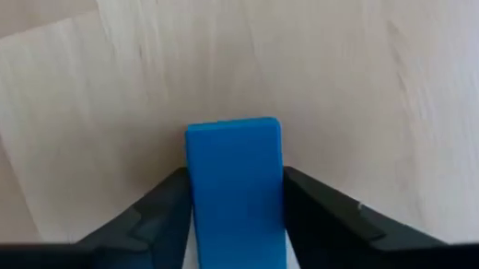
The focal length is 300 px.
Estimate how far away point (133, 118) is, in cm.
10.8
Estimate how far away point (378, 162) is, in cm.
11.4
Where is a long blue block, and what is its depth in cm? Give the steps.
Pixel: (234, 157)
Edge pixels: (194, 214), (283, 208)
Span in the image = sqrt((283 - 194)**2 + (214 - 208)**2) = 89 px
Actual span ~ 2.9 cm
Distance = focal length * actual span / span in the image = 300 * 2.9 / 89 = 9.8 cm
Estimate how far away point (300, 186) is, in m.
0.09
